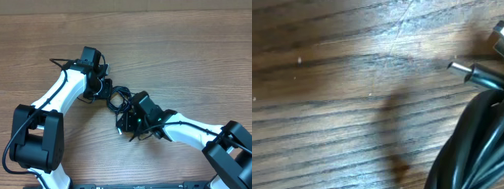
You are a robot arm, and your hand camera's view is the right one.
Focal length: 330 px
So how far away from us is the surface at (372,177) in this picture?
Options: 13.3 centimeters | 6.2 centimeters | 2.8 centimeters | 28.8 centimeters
13.3 centimeters

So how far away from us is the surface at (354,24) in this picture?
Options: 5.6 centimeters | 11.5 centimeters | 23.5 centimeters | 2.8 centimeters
11.5 centimeters

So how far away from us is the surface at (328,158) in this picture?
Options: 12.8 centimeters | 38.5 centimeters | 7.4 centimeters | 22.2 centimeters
12.8 centimeters

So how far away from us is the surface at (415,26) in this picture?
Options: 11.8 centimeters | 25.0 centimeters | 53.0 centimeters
11.8 centimeters

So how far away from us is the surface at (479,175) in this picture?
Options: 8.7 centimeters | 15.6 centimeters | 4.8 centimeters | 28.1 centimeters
8.7 centimeters

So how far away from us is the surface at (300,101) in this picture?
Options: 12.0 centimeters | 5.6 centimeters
12.0 centimeters

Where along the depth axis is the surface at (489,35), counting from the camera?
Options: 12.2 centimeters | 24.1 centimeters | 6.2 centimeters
12.2 centimeters

